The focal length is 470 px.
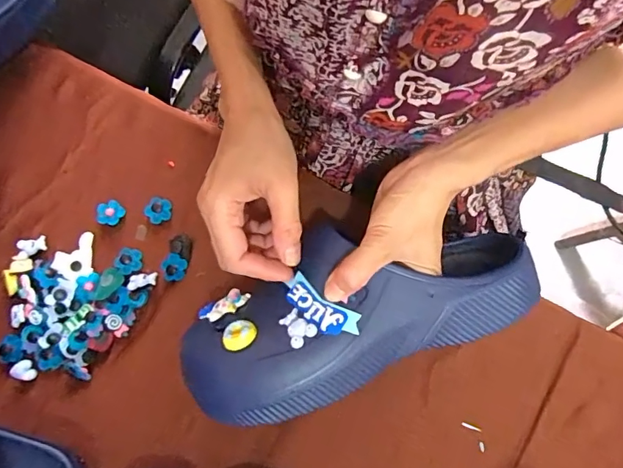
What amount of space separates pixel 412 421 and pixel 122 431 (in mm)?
257

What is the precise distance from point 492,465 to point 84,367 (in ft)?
1.20

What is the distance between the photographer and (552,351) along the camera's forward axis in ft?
1.32

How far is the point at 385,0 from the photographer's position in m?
0.25

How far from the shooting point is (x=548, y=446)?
0.39 metres

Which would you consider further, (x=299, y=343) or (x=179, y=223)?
(x=179, y=223)

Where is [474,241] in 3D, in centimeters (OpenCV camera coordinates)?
(14.1, 0.6, 39.6)

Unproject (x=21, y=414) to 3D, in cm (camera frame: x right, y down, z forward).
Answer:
(-26.2, 16.3, 44.1)

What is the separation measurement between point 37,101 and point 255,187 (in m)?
0.33

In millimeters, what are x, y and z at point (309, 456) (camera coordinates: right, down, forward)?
(-2, 194, 416)

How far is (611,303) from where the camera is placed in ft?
3.39

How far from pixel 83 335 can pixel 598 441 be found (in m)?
0.46

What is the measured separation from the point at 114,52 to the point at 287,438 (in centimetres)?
78.4

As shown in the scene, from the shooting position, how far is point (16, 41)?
0.50 metres

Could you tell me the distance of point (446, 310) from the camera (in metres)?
0.33

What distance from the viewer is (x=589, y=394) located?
39.6 cm

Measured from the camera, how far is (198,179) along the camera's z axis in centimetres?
46.3

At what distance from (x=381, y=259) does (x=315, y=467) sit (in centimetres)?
21.7

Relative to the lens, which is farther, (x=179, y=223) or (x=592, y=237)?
(x=592, y=237)

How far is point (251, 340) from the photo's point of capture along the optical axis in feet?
1.08

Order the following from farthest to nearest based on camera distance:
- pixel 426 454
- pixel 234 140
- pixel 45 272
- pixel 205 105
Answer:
1. pixel 205 105
2. pixel 45 272
3. pixel 426 454
4. pixel 234 140

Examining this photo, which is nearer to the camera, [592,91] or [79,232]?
[592,91]

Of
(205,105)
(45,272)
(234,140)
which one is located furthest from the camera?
(205,105)
